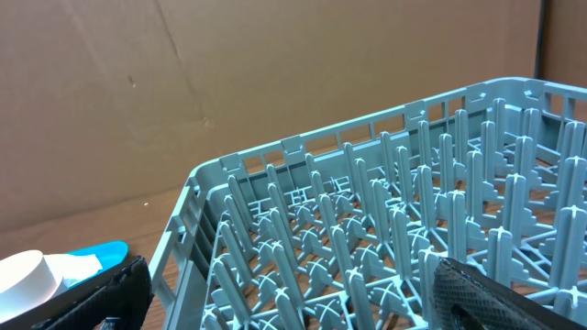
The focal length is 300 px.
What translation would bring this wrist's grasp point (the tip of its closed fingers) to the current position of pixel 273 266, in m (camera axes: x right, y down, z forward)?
(-0.021, 0.090, 0.267)

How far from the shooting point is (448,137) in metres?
0.38

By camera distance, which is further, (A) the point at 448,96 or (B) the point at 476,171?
(A) the point at 448,96

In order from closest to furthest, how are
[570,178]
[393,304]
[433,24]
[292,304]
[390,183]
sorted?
[292,304]
[393,304]
[570,178]
[390,183]
[433,24]

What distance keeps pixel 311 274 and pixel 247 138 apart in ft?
1.19

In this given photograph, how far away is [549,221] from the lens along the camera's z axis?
0.32 meters

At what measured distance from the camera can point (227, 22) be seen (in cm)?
51.0

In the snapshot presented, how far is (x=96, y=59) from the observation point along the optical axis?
20.64 inches

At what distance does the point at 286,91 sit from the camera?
0.57 meters

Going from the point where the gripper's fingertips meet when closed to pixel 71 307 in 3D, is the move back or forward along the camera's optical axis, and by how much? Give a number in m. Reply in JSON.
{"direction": "back", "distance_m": 0.032}

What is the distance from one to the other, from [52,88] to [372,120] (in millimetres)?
574

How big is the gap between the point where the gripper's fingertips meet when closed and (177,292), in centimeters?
22.6

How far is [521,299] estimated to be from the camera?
0.07 m

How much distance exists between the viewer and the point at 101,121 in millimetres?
575

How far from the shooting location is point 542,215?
332 millimetres

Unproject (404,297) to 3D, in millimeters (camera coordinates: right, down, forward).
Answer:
(101, 119, 262)

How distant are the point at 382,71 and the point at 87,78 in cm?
54.6

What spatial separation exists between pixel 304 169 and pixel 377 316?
24.2 cm

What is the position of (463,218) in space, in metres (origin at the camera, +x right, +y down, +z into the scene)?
(0.159, 0.051, 0.273)

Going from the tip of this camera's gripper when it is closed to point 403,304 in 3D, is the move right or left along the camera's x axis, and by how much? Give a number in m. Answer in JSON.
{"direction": "right", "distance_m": 0.098}

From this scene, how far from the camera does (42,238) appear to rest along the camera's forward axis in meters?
0.60

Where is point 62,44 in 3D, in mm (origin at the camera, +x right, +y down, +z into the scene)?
(-396, -207, 511)

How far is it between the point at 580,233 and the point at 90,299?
0.995ft

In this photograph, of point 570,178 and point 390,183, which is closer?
point 570,178

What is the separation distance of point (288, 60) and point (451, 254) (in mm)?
411

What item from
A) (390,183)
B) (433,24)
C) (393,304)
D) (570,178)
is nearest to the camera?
(393,304)
